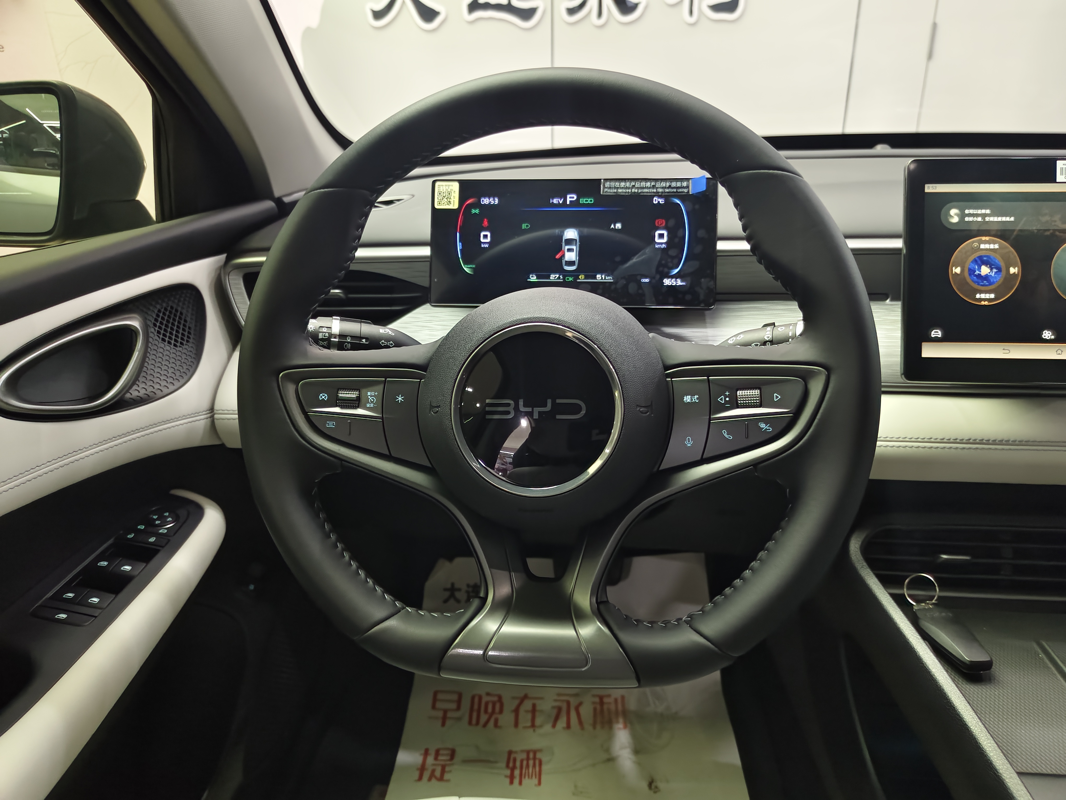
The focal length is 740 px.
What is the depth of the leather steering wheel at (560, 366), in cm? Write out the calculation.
Opposite edges: (239, 382), (882, 382)
True size ≈ 39.8 cm
Apparent size = 882 - 239 = 643 px
Distance = focal length · true size / apparent size = 740 · 39.8 / 643 = 45.8 cm
